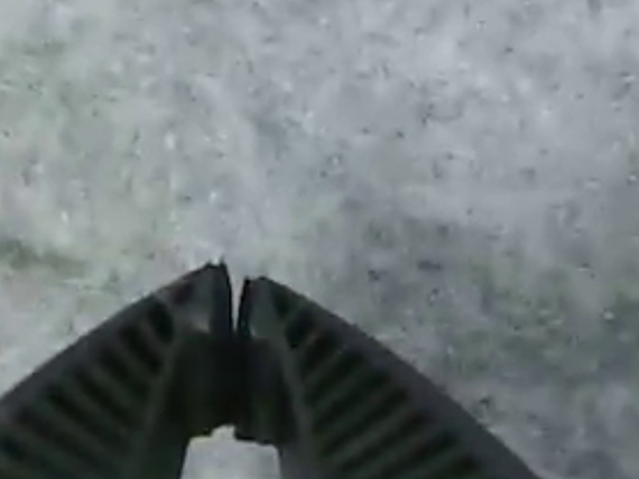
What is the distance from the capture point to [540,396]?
0.479ft

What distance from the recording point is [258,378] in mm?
121

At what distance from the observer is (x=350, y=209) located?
0.499 feet

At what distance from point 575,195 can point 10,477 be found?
8.8 cm

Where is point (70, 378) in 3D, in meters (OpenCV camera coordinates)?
(-0.025, 0.014, 0.108)

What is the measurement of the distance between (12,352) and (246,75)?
53 mm

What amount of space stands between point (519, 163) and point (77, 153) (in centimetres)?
6.6

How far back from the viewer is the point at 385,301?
150 mm

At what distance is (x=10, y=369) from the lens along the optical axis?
15.3cm

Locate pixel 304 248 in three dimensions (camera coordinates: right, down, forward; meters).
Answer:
(-0.002, 0.001, 0.152)

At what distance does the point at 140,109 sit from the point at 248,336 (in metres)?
0.051

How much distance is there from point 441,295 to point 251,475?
3.6 cm

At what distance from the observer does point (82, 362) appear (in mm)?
111

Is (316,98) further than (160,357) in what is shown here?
Yes

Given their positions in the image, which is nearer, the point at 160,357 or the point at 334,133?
the point at 160,357

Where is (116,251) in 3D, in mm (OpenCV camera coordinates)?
(-30, 2, 154)

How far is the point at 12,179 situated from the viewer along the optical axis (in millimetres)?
157

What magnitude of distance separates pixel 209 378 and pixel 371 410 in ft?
0.075

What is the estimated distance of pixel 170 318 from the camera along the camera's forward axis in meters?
0.120

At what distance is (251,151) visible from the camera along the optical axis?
6.08 inches

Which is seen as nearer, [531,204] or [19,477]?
[19,477]
